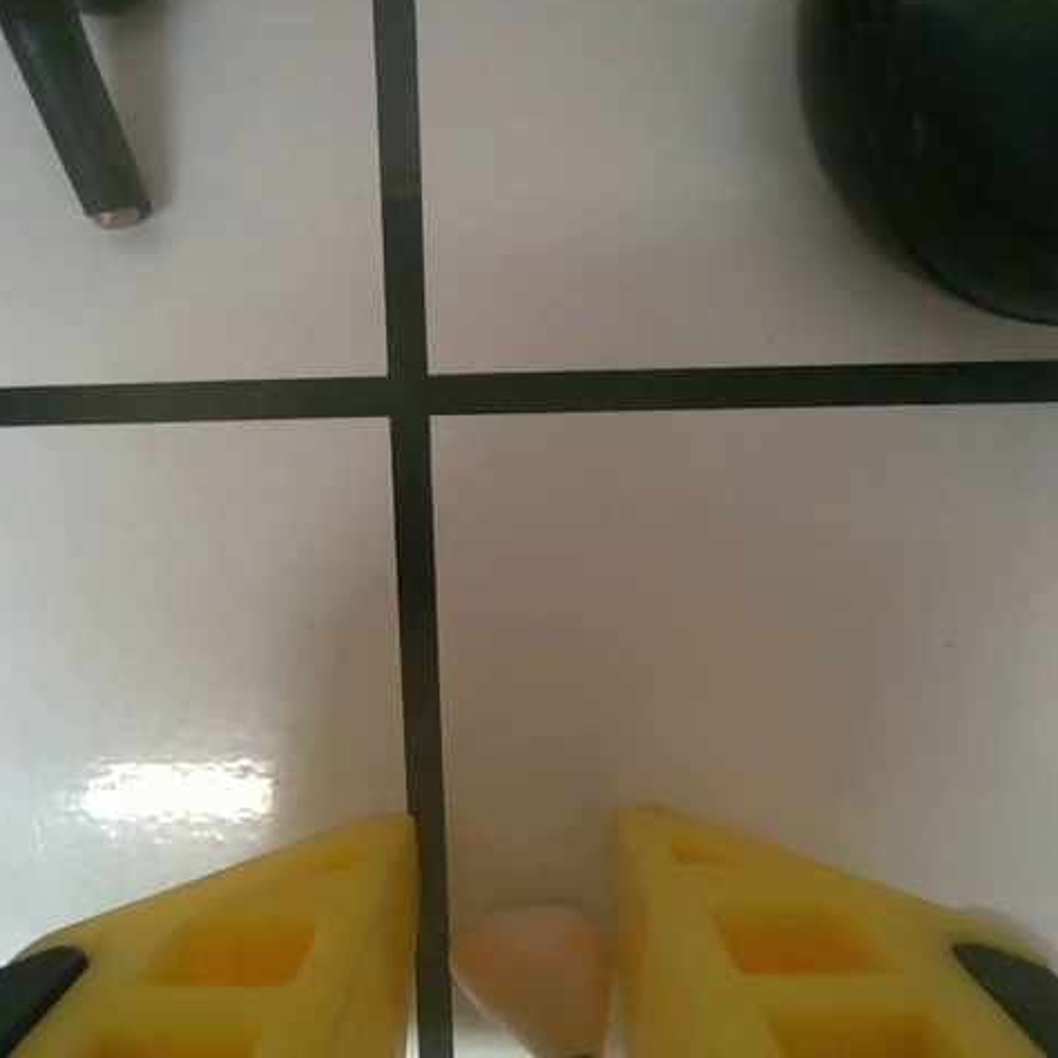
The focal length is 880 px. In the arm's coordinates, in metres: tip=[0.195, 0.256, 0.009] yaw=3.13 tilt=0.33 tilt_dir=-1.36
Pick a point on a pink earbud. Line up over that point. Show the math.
Pink earbud: at (534, 980)
Where the gripper would land: (513, 848)
Offset right in the picture ≈ 0.003 m
Offset up in the picture ≈ -0.011 m
Picture right, in the arm's axes = (cos(yaw), sin(yaw)) = (cos(3.13), sin(3.13)) = (-1.000, 0.012)
Picture up, in the arm's axes = (-sin(yaw), cos(yaw)) = (-0.012, -1.000)
Move = offset right · picture right + offset up · picture up = 0.003 · (-1.000, 0.012) + (-0.011) · (-0.012, -1.000) = (-0.003, 0.011) m
New position = tip + move = (0.195, 0.256) + (-0.003, 0.011) = (0.192, 0.267) m
Distance to move = √((-0.003)² + 0.011²) = 0.011 m
Lined up already (within 0.02 m)? 0.011 < 0.02, so yes
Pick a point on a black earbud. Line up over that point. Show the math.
Black earbud: at (81, 110)
Where the gripper would land: (513, 848)
Offset right in the picture ≈ -0.037 m
Offset up in the picture ≈ 0.075 m
Picture right, in the arm's axes = (cos(yaw), sin(yaw)) = (cos(3.13), sin(3.13)) = (-1.000, 0.012)
Picture up, in the arm's axes = (-sin(yaw), cos(yaw)) = (-0.012, -1.000)
Move = offset right · picture right + offset up · picture up = -0.037 · (-1.000, 0.012) + 0.075 · (-0.012, -1.000) = (0.036, -0.075) m
New position = tip + move = (0.195, 0.256) + (0.036, -0.075) = (0.231, 0.181) m
Distance to move = √(0.036² + (-0.075)²) = 0.083 m
Lined up already (within 0.02 m)? 0.083 ≥ 0.02, so no
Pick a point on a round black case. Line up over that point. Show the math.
Round black case: at (1018, 143)
Where the gripper would land: (513, 848)
Offset right in the picture ≈ 0.040 m
Offset up in the picture ≈ 0.065 m
Picture right, in the arm's axes = (cos(yaw), sin(yaw)) = (cos(3.13), sin(3.13)) = (-1.000, 0.012)
Picture up, in the arm's axes = (-sin(yaw), cos(yaw)) = (-0.012, -1.000)
Move = offset right · picture right + offset up · picture up = 0.040 · (-1.000, 0.012) + 0.065 · (-0.012, -1.000) = (-0.041, -0.065) m
New position = tip + move = (0.195, 0.256) + (-0.041, -0.065) = (0.154, 0.191) m
Distance to move = √((-0.041)² + (-0.065)²) = 0.077 m
Lined up already (within 0.02 m)? 0.077 ≥ 0.02, so no
